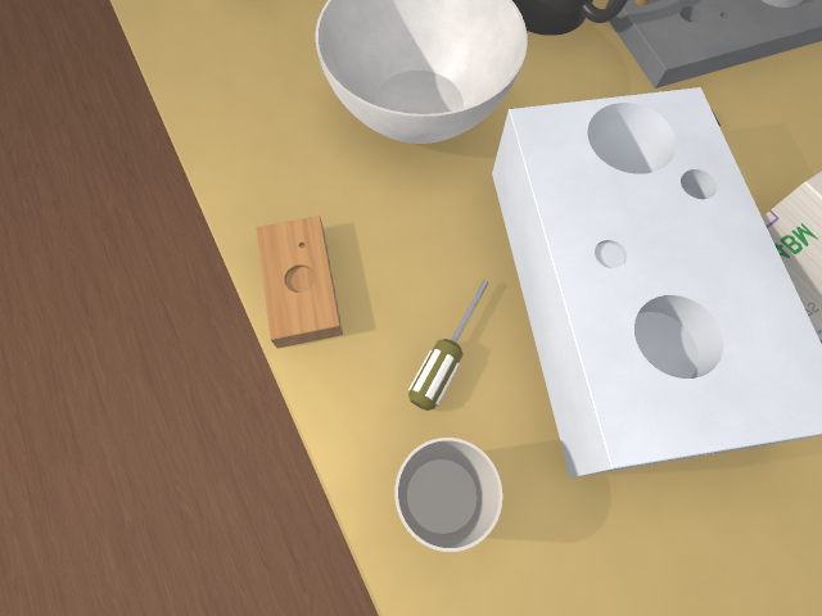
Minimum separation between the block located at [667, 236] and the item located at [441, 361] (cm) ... 2
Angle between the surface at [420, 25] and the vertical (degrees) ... 33
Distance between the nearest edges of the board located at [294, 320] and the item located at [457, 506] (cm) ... 9
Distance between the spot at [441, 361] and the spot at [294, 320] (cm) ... 9
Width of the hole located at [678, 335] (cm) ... 5
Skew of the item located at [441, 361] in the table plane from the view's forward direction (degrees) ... 27
